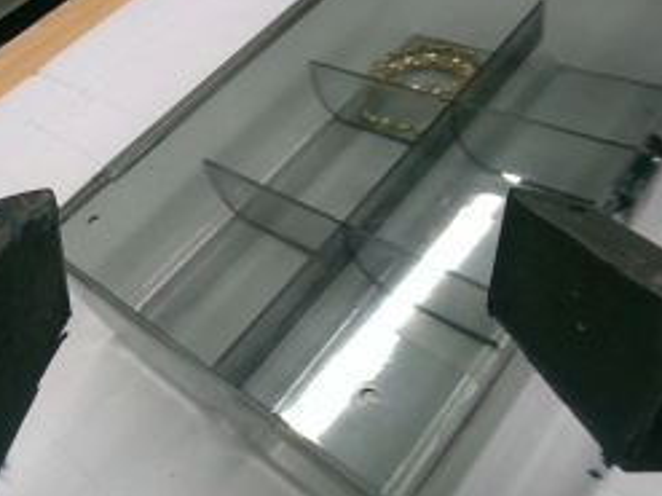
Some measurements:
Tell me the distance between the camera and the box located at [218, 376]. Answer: 12.1 cm
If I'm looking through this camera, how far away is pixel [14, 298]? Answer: 8.0 cm
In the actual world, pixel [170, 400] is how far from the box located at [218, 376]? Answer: 5.8 cm
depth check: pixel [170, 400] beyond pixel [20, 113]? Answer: nope
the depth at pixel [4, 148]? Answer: 26.8 cm
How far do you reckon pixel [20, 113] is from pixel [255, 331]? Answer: 20.9 cm
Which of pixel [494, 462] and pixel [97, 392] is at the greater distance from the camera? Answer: pixel [97, 392]
